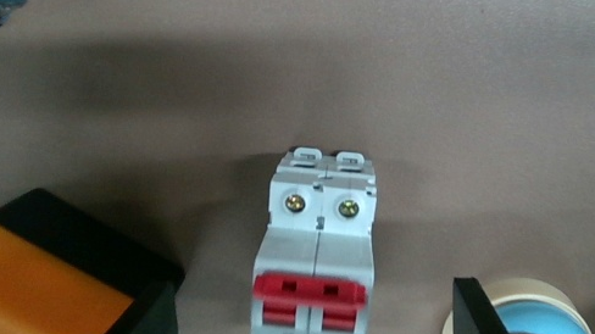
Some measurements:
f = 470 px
Pretend the robot grabs the circuit breaker located at (315,298) and brings it to the blue-and-white tape roll located at (527,317). Does the gripper carry it left or right in the frame?
Answer: Right
Would a 3.3 centimetres advance of the gripper push its fingertips past the spot where they're even with the blue-and-white tape roll located at (527,317)?
Answer: Yes
Considering only vertical motion in the image, which direction moves the gripper toward the blue-and-white tape roll located at (527,317)?
Answer: Down
